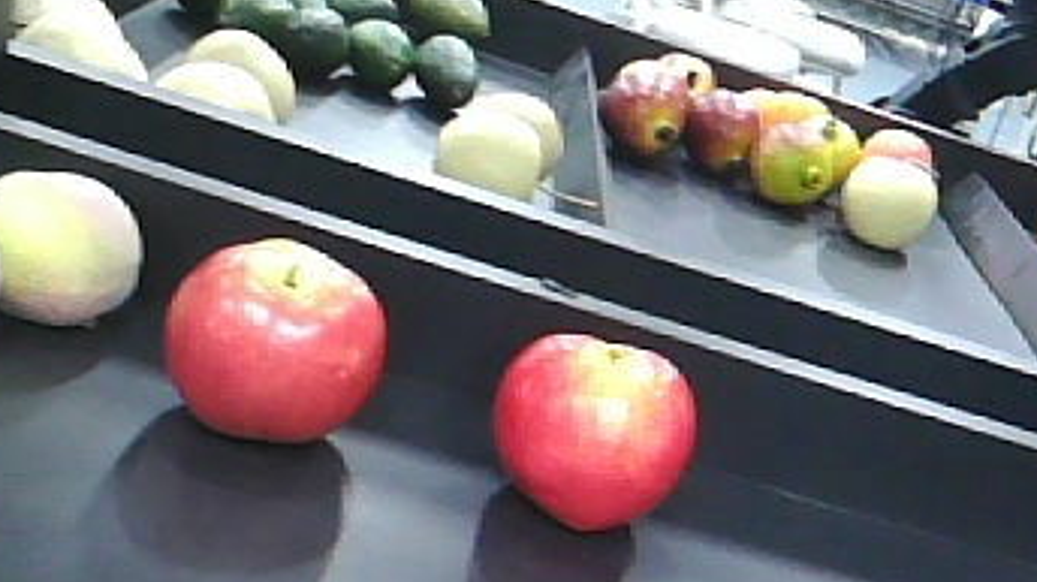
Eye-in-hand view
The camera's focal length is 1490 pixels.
What width must the gripper clear to close on the red apple seen at (278, 330)? I'd estimate 10 cm.
What is the distance between the camera and the red apple seen at (278, 330)? Around 66 cm.
